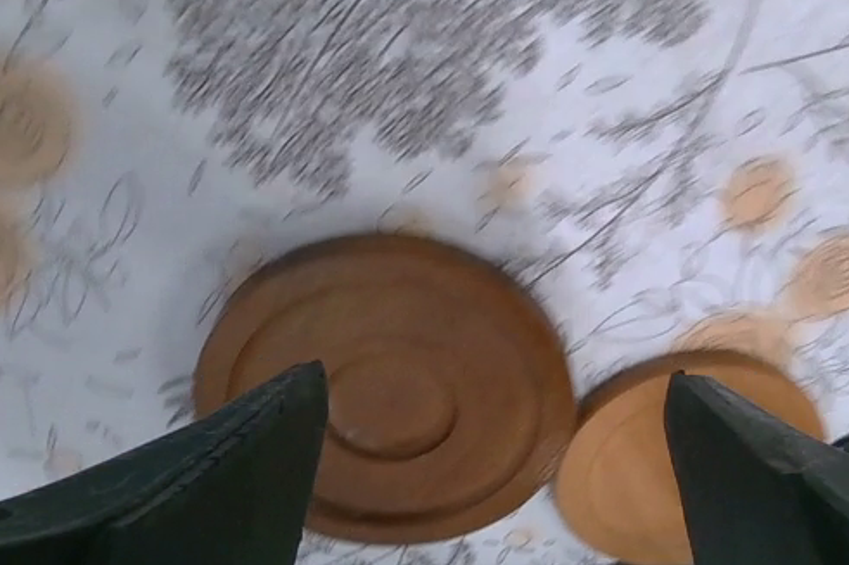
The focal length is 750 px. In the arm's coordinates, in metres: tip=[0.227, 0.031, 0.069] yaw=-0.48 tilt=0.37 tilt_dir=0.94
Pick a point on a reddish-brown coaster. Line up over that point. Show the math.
Reddish-brown coaster: at (386, 386)
Going straight down, the gripper lands at: (487, 265)
Offset right in the image ≈ -0.029 m
Offset up in the image ≈ -0.038 m
Image right, in the arm's axes = (cos(yaw), sin(yaw)) = (cos(-0.48), sin(-0.48)) = (0.887, -0.462)
Image up, in the arm's axes = (-sin(yaw), cos(yaw)) = (0.462, 0.887)
Move = offset right * image right + offset up * image up = -0.029 * (0.887, -0.462) + (-0.038) * (0.462, 0.887) = (-0.043, -0.020) m
Goal = tip + move = (0.227, 0.031) + (-0.043, -0.020) = (0.184, 0.011) m
Distance to move = sqrt((-0.043)^2 + (-0.020)^2) = 0.047 m
Already lined up (within 0.02 m)? 0.047 >= 0.02, so no
